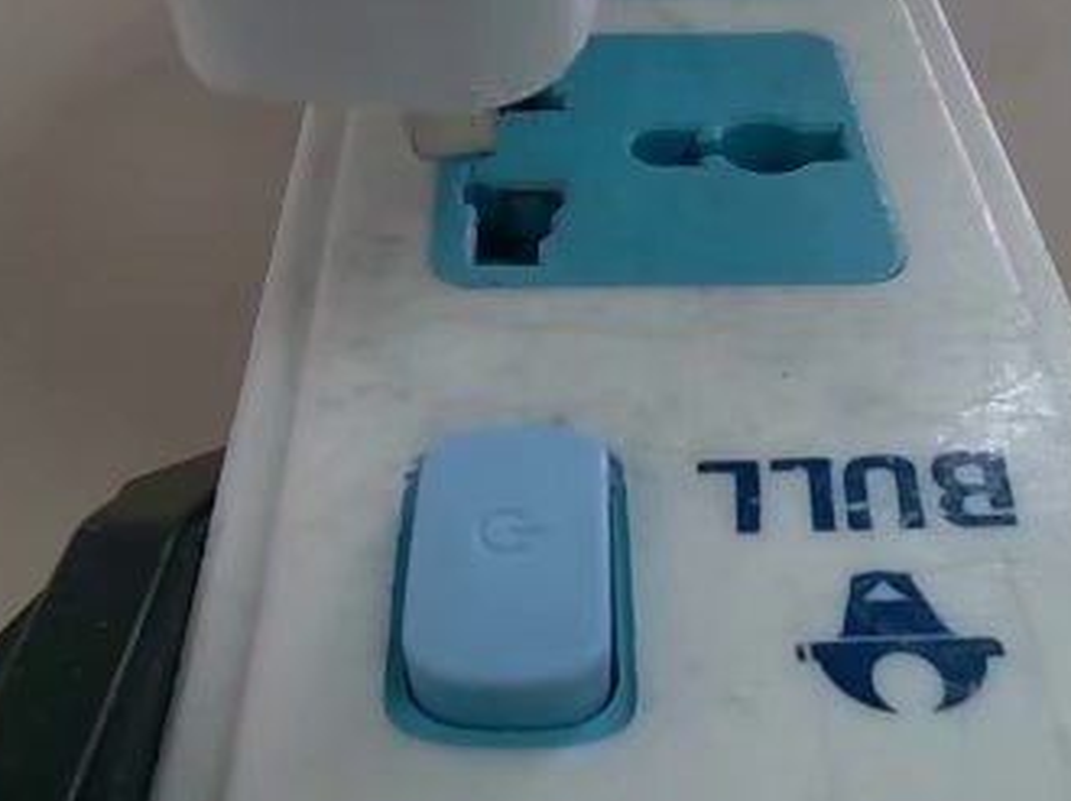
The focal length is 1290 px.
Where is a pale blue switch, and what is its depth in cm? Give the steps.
Position in the image: (511, 556)
Edge pixels: (404, 578), (615, 578)
Size in pixels = 615 − 404 = 211 px
Real size ≈ 1.1 cm
Distance from the camera = focal length × real size ÷ size in pixels = 1290 × 1.1 ÷ 211 = 6.7 cm
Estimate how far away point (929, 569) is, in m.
0.069
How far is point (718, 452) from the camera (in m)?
0.075
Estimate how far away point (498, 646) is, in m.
0.063
